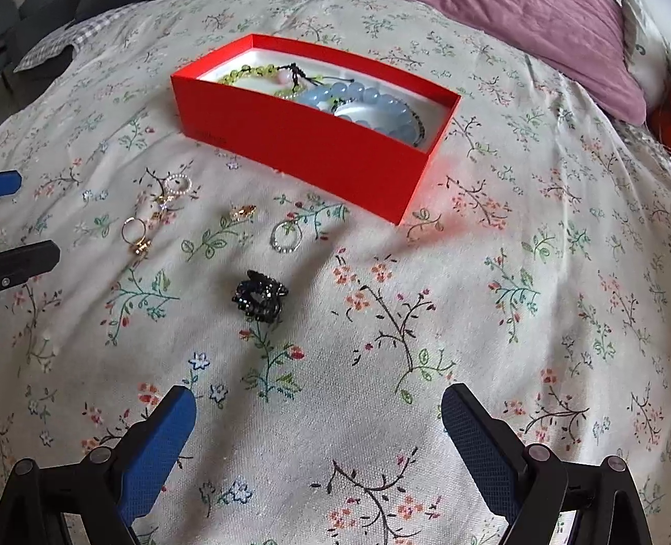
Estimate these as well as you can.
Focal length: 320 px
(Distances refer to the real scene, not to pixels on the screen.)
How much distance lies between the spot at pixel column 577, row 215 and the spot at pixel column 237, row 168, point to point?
~28.1 cm
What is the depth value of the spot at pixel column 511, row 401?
~13.8 cm
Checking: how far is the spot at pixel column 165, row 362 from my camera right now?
~13.2 cm
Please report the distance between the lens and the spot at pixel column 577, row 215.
~21.9 cm
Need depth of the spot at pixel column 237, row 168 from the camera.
~19.5 cm
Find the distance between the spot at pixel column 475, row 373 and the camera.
~14.5 cm
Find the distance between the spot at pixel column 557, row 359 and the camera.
~15.2 cm
